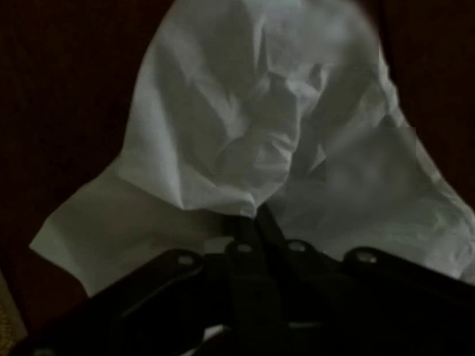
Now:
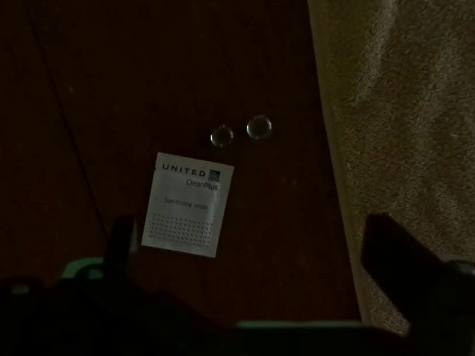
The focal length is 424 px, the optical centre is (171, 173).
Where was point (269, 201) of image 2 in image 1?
out of view
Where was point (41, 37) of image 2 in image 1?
out of view
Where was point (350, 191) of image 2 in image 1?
out of view
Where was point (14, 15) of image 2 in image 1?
out of view
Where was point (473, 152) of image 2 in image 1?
out of view
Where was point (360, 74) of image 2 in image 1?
out of view
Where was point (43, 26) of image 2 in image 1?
out of view
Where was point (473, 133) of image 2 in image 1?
out of view
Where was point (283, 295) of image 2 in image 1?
out of view
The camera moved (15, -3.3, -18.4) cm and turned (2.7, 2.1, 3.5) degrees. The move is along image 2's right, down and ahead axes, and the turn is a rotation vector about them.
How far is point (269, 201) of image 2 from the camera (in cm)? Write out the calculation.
Match in image 1: out of view, so can't triangulate
Depth ≈ 35.8 cm
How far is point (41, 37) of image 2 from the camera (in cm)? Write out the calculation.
Match in image 1: out of view, so can't triangulate
Depth ≈ 33.6 cm
